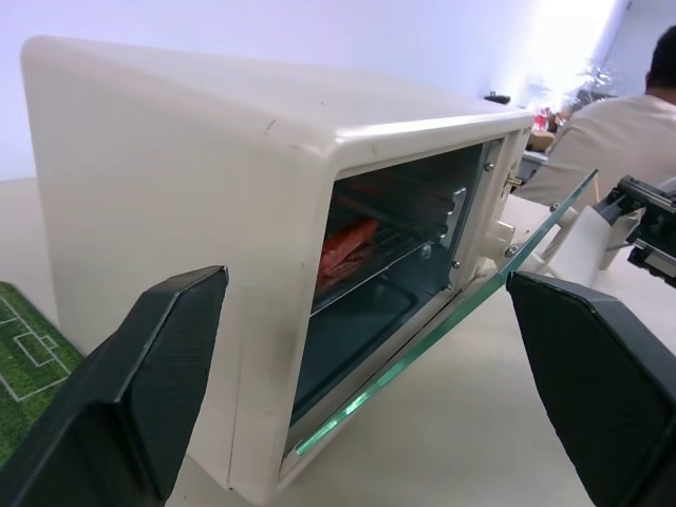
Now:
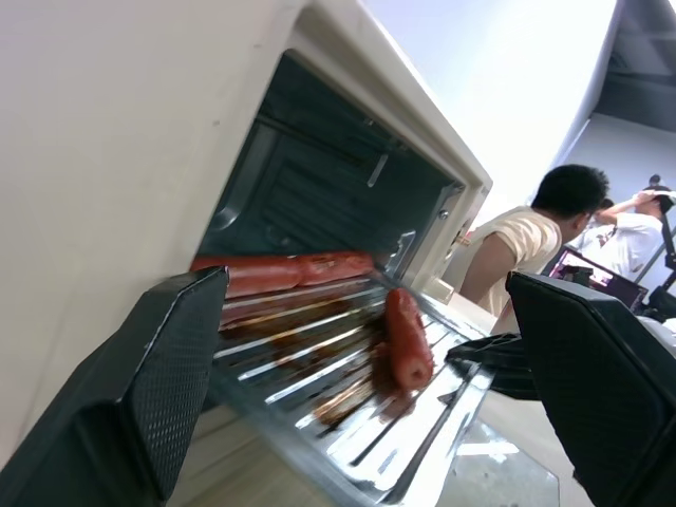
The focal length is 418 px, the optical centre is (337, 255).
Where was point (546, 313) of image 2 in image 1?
on the gripper
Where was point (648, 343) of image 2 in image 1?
on the gripper
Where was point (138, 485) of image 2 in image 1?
on the gripper
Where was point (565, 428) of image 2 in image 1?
on the gripper
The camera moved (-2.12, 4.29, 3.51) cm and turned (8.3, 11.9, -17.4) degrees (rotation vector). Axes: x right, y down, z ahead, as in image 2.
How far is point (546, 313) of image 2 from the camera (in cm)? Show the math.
Match in image 1: it moves with the camera, so can't triangulate
Depth ≈ 8.5 cm
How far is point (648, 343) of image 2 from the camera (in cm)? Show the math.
Match in image 1: it moves with the camera, so can't triangulate
Depth ≈ 6.6 cm
